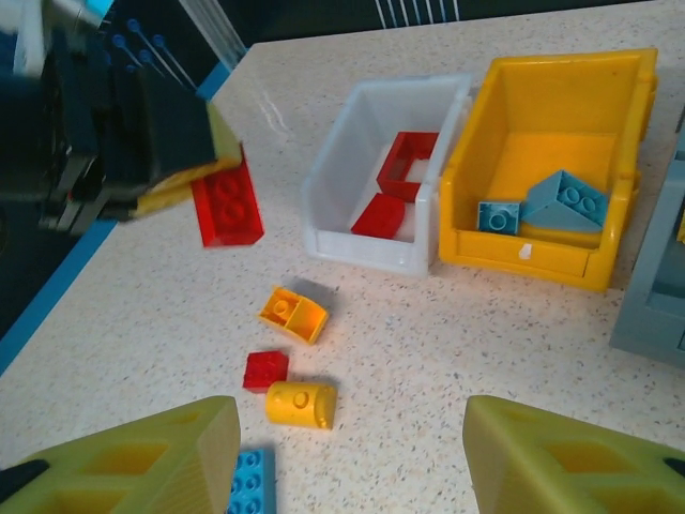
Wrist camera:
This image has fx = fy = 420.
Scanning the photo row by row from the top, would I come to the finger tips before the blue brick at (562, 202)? No.
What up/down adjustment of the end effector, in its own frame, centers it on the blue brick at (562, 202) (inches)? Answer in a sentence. For the arm to point straight at the blue brick at (562, 202), its up/down shift in the gripper frame is 1.2 in down.
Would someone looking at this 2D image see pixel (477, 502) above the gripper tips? No.
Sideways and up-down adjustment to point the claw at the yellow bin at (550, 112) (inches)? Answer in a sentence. Move 7.2 in to the right and 1.0 in up to align with the yellow bin.
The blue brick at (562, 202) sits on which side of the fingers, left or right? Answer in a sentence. For the blue brick at (562, 202), it's right.
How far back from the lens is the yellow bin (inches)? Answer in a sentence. Its depth is about 14.7 in.
